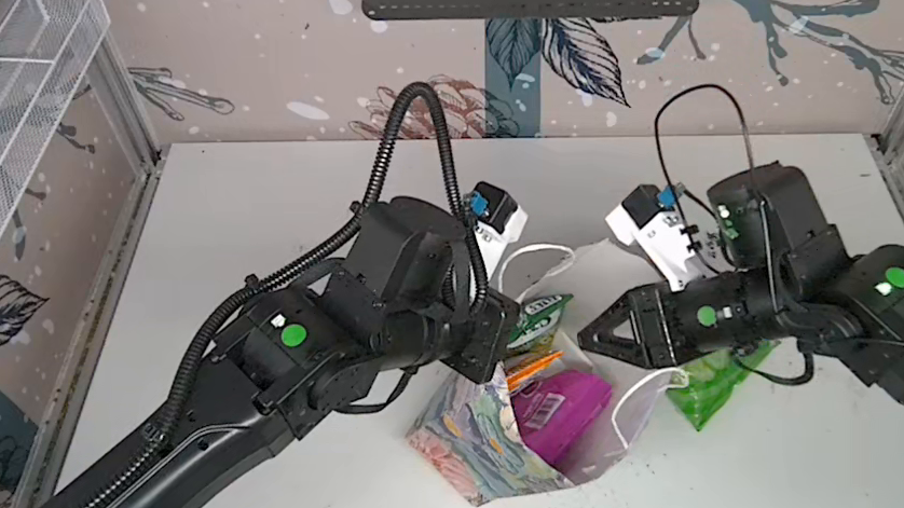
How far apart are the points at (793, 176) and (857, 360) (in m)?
0.130
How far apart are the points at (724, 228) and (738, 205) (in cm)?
2.4
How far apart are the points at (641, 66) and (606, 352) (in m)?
0.629
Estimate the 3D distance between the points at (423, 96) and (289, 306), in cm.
17.2
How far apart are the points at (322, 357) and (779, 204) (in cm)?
32.1
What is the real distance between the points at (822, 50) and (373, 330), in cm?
91.5
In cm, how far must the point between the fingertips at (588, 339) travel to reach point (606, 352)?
3.9
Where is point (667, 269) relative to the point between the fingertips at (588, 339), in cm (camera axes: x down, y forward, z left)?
-6.7, -6.7, -5.4
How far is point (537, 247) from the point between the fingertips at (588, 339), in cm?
11.3
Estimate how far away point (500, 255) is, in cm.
62.0
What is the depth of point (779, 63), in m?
1.172
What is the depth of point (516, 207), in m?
0.626
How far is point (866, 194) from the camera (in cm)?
119.0
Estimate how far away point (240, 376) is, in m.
0.468
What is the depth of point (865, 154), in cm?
122.9
